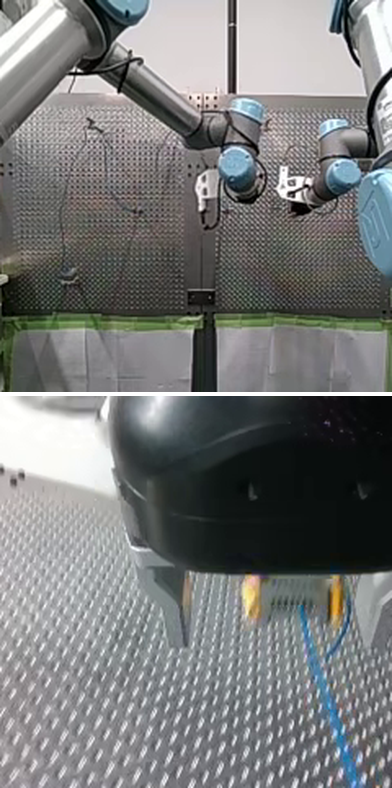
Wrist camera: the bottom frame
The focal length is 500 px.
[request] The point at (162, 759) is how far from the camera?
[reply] 381 millimetres
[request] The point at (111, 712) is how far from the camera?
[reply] 410 millimetres
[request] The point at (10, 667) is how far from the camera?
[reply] 432 millimetres
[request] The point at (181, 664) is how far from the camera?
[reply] 474 millimetres
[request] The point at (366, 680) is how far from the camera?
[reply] 507 millimetres
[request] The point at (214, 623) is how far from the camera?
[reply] 540 millimetres
